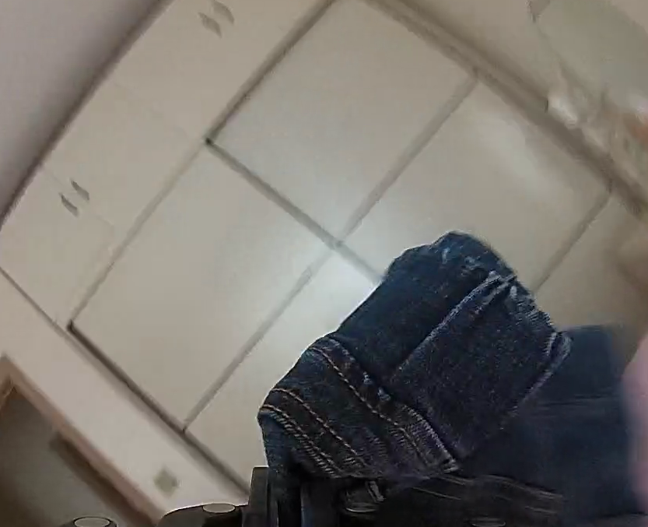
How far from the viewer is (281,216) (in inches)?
68.78

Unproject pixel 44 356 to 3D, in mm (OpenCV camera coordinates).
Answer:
(-964, 300, 1826)

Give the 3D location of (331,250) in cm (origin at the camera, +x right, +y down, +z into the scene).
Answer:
(2.1, -3.9, 172.3)

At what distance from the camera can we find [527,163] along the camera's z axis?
63.37 inches

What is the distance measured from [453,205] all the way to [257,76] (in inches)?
28.27

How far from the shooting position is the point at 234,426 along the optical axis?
1.752 metres

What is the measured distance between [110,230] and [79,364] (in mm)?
462

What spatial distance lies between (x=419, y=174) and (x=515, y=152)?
292 mm

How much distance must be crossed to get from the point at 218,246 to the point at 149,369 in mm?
461

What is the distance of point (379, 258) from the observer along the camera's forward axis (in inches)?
67.10

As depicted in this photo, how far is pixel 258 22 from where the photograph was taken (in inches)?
69.31

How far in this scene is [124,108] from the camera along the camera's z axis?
1.840m

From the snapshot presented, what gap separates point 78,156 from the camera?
1.868m

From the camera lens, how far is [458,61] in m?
1.648

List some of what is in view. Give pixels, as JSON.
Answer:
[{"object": "jeans", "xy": [406, 377]}]
